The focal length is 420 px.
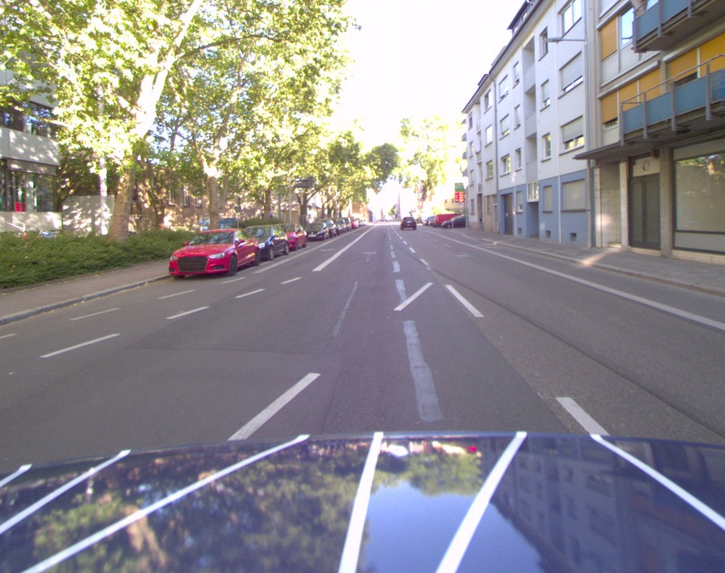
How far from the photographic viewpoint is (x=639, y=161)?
13.6 meters

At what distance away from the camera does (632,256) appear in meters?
14.2

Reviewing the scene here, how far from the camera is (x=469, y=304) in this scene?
810 cm

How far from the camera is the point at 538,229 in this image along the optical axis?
25367mm

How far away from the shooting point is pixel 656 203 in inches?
512

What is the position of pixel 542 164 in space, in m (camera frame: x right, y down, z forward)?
(9.94, -6.76, 22.08)

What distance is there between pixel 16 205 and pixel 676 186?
33221mm

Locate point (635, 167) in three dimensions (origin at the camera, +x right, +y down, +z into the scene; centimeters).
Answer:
(956, -414, 1386)

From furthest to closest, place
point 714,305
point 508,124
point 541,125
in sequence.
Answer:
point 508,124
point 541,125
point 714,305

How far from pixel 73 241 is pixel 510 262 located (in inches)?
582

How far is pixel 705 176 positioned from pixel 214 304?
1418cm

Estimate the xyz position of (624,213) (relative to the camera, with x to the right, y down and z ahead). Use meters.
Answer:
(9.51, -2.67, 14.67)

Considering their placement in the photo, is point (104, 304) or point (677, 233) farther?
point (677, 233)

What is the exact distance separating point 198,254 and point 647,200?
14.3m

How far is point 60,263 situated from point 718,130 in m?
17.8

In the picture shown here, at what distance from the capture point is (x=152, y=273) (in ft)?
46.4

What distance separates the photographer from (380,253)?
19.2m

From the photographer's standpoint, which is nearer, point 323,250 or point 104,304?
point 104,304

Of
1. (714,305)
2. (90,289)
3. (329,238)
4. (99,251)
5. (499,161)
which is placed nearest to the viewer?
(714,305)

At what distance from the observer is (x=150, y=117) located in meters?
14.6

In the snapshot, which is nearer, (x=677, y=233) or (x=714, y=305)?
(x=714, y=305)

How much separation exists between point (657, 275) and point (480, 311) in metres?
6.31

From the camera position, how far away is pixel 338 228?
39764mm
